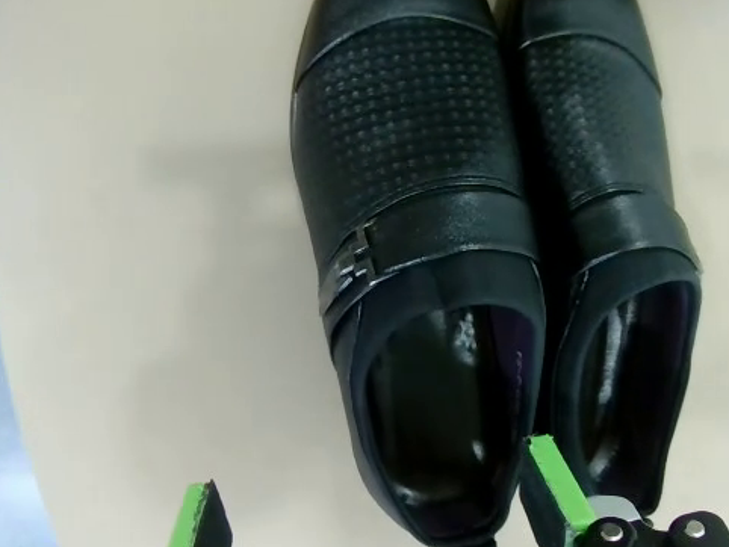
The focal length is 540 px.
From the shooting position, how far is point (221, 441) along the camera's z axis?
27.0 centimetres

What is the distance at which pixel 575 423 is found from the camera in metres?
0.20

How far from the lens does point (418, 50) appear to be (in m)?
0.20

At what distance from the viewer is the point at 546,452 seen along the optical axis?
0.12 meters

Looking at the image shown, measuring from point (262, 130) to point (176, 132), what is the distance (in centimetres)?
4.0

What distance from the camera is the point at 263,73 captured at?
235mm

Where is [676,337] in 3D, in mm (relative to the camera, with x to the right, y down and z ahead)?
(128, 24, 198)

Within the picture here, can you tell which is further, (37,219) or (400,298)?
(37,219)

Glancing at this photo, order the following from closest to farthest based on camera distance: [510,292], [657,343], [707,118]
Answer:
1. [510,292]
2. [657,343]
3. [707,118]

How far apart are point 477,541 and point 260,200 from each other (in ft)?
0.57

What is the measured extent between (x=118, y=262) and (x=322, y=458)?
5.76 inches

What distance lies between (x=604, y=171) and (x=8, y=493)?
1535 mm

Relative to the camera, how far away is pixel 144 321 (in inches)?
9.93

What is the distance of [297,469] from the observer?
0.28 meters

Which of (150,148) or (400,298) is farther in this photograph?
(150,148)

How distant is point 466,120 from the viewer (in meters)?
0.19

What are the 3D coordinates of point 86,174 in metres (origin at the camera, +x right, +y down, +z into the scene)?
(-0.131, -0.049, 0.234)

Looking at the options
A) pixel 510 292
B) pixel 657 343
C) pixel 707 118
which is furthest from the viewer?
pixel 707 118

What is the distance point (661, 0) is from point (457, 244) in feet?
0.69

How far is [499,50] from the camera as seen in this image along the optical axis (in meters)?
0.21

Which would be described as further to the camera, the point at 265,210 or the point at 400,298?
the point at 265,210

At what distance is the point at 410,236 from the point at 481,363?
5.6 cm

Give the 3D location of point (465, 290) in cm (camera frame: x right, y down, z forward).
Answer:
(3.1, 0.5, 16.6)
